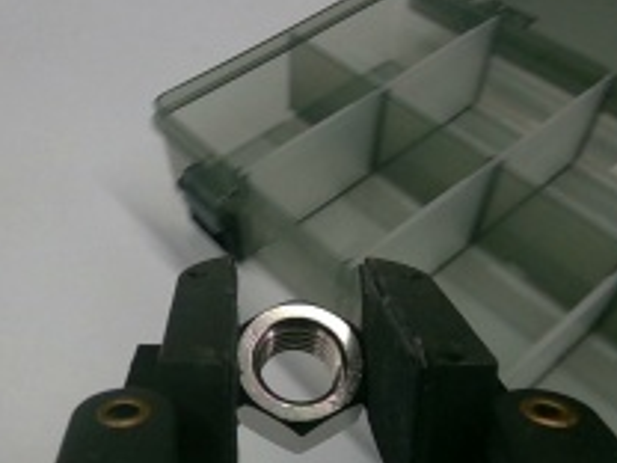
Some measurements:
Operator: I want to know how far the spot at 292,105 is from the camera. Round it.
Robot: 28 centimeters
Operator: Which is closer to where the photo was taken from, the spot at 520,120 or the spot at 573,345?
Robot: The spot at 573,345
Operator: Camera-to-spot at 277,381 range? Round it.
Robot: 20 centimeters
